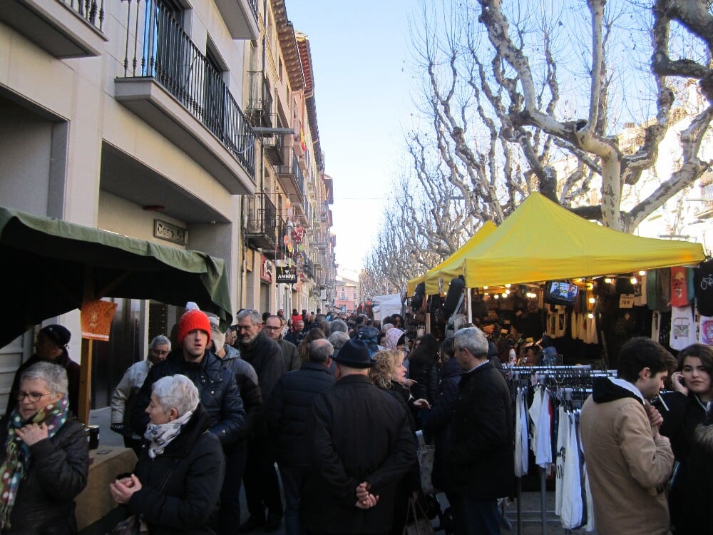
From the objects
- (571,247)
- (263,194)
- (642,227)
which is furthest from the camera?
(642,227)

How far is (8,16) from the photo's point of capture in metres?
5.59

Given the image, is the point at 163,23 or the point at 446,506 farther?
the point at 163,23

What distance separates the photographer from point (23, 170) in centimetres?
659

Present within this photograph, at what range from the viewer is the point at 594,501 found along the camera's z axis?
10.2ft

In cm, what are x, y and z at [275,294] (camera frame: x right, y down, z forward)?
(-340, 112, 2331)

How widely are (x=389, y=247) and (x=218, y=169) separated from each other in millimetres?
36059

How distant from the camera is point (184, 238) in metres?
13.8

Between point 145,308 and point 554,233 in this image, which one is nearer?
point 554,233

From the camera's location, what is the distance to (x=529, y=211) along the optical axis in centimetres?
806

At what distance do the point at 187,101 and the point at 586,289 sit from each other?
7.88 meters

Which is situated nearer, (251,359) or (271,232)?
(251,359)

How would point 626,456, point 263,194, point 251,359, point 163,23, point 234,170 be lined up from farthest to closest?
point 263,194
point 234,170
point 163,23
point 251,359
point 626,456

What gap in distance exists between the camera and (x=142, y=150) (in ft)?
28.7

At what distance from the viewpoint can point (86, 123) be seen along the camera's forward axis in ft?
23.7

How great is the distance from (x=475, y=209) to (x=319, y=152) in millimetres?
34966

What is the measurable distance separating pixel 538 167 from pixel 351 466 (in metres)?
8.93

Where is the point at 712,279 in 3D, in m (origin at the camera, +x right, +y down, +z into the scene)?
(4.09, 0.14, 6.39)

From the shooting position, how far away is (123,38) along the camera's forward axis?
8.25 meters

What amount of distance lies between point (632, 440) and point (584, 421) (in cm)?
37

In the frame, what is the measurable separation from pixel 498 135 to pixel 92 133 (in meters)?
11.5

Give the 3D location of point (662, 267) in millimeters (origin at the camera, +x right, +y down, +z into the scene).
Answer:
(3693, 4, 6715)

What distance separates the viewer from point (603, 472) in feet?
10.0
